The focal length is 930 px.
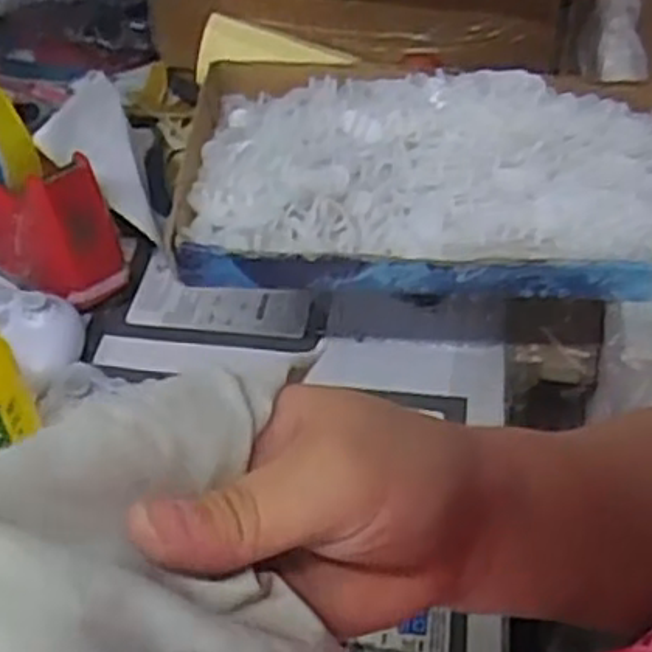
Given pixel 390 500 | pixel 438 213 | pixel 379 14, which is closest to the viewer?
pixel 390 500

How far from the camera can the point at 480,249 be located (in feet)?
1.74

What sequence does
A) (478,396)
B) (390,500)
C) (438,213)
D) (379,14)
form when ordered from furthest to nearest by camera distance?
(379,14) → (478,396) → (438,213) → (390,500)

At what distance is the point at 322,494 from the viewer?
20.8cm

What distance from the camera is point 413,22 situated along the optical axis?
0.77 metres

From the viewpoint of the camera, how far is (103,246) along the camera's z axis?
670mm

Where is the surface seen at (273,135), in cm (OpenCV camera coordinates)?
(-3.2, -12.0, 60.7)

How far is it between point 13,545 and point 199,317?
519mm

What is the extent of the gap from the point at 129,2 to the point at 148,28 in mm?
30

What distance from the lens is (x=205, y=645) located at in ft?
0.62

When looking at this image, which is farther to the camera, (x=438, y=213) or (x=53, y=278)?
(x=53, y=278)

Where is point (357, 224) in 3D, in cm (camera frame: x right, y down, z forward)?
(2.0, -6.2, 57.5)

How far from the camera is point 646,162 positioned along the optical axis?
582mm

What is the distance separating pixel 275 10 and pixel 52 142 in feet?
0.79

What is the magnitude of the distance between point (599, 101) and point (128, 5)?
17.35 inches

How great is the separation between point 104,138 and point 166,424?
52.9cm

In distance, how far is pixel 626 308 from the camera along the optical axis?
1.794ft

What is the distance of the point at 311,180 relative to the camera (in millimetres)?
595

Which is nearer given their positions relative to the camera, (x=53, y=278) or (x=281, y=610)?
(x=281, y=610)

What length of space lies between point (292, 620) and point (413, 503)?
0.04 m

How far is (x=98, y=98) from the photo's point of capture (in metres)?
0.70

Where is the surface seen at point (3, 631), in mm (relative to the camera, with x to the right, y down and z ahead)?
(-57, 54, 166)

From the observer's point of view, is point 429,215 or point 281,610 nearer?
point 281,610
